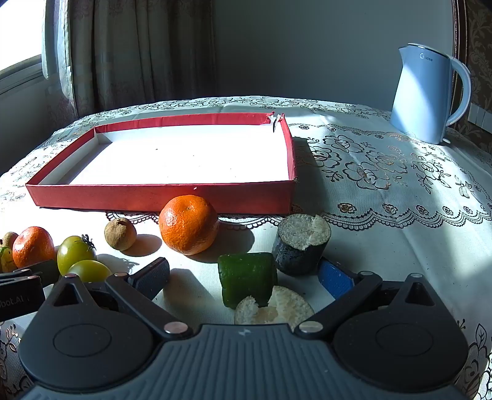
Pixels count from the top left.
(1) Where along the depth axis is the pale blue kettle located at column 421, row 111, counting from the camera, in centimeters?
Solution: 37.4
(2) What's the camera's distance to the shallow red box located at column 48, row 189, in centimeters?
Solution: 18.5
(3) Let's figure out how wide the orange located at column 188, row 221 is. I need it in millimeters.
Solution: 42
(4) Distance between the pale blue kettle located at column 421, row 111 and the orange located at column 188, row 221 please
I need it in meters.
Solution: 0.541
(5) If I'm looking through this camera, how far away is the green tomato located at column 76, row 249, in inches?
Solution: 5.1
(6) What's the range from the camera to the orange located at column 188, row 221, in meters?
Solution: 0.149
